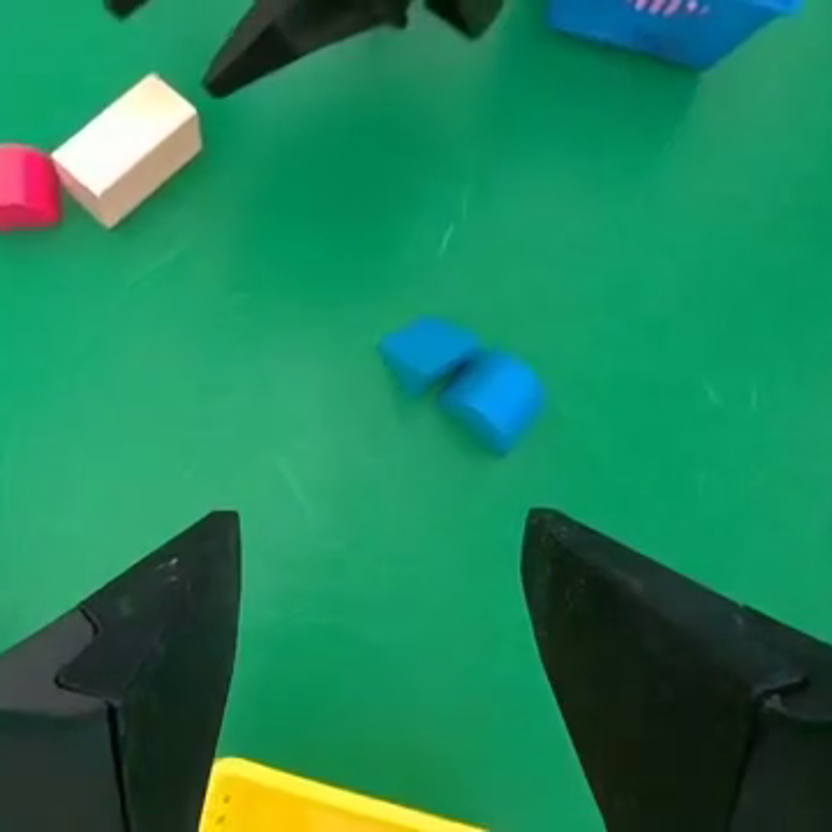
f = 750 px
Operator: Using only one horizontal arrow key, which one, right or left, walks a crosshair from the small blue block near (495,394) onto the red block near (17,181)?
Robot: left
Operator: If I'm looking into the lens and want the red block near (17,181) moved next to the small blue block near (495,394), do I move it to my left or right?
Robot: left
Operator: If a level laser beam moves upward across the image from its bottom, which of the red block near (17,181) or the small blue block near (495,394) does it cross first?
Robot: the small blue block
